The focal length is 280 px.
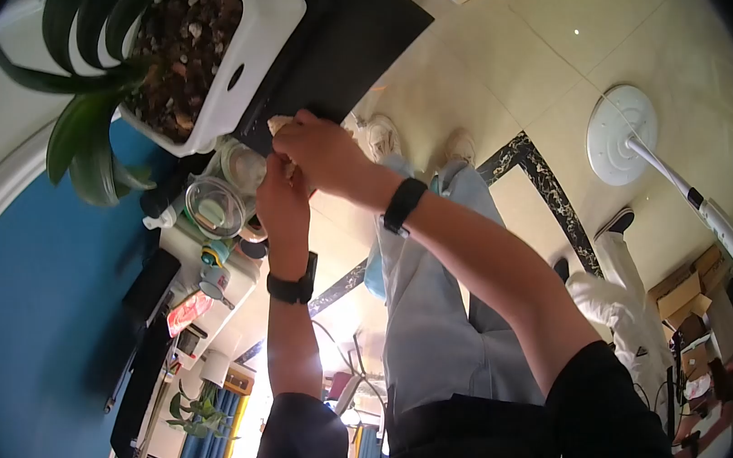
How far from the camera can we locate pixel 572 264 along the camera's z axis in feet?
3.678

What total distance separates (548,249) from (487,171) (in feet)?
1.629

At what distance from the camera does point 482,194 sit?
0.797m

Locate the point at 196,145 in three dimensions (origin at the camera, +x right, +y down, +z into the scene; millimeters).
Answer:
(-156, -80, 217)

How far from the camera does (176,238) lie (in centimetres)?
65.4

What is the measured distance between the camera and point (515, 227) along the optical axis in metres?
1.048

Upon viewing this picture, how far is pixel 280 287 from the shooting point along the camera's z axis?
32.7cm

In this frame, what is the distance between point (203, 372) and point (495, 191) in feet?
11.053

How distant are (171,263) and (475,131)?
1.071 meters

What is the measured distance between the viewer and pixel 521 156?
894 mm

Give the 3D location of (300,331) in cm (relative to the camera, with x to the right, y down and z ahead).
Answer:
(-8.4, 13.0, 33.4)

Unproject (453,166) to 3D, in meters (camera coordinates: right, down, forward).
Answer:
(0.283, -0.205, 0.863)

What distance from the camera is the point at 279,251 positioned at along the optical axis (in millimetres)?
327

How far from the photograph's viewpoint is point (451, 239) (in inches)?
10.18

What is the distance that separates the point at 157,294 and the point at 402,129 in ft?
3.139

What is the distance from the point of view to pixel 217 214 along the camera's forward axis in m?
0.431
